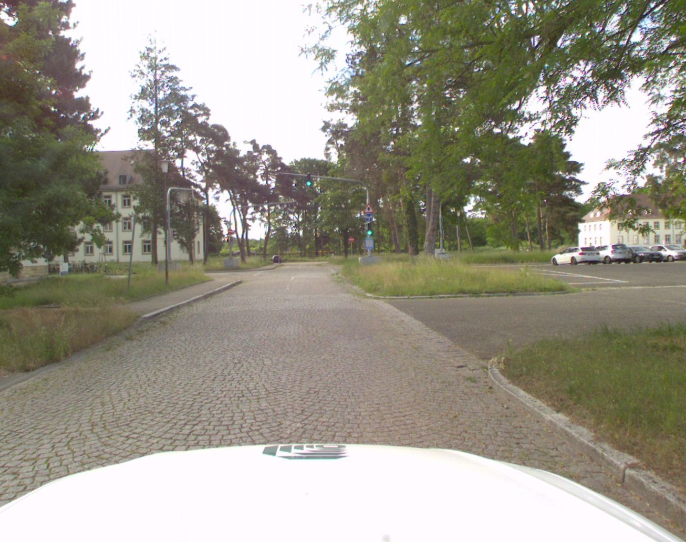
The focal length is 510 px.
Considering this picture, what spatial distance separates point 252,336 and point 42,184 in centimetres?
522

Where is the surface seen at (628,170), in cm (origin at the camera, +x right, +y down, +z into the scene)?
(411, -145, 784)

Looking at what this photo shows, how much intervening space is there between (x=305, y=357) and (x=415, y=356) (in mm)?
1596

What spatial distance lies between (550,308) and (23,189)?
11932mm

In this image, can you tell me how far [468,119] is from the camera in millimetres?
6994

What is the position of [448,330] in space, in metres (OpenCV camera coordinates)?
(1.93, 1.11, 9.93)

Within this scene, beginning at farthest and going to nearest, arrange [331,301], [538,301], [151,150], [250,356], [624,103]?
[151,150] → [331,301] → [538,301] → [250,356] → [624,103]

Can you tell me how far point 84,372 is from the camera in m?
6.97

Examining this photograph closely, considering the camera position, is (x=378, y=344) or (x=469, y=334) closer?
(x=378, y=344)

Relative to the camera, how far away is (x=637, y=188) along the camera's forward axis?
7915 mm

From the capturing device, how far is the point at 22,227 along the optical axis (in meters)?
8.76

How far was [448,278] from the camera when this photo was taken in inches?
786

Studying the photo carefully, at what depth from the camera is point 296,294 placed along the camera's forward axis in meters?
18.7

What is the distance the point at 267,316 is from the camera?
40.1ft

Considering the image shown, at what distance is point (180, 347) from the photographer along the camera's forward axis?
8.37m

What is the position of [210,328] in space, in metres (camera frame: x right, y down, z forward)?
(-2.81, 1.18, 10.42)

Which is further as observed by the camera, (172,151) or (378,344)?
(172,151)

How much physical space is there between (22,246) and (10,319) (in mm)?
2914

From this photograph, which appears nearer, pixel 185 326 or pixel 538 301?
pixel 185 326

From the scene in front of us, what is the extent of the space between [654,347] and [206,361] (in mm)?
5758

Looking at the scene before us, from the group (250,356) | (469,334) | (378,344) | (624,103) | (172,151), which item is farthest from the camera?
(172,151)

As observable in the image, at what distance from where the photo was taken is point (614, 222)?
8033mm

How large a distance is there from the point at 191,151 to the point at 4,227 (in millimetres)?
43564
